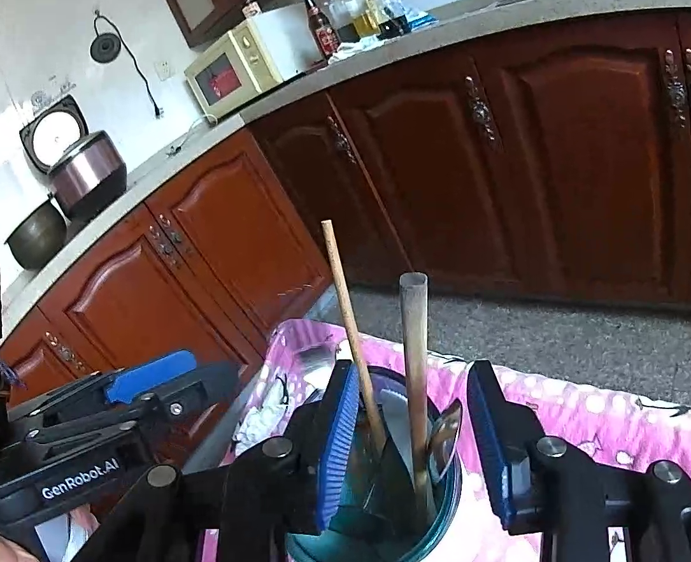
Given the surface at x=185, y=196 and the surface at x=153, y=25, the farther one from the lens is the surface at x=153, y=25.
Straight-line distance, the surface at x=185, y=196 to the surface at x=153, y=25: 1.012 m.
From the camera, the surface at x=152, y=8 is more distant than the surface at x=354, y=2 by 0.324 m.
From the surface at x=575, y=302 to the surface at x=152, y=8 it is 2.064 m.
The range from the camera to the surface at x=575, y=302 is 0.978 m.
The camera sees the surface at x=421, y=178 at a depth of 0.944 m.
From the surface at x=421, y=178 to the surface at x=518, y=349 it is 0.524 m.
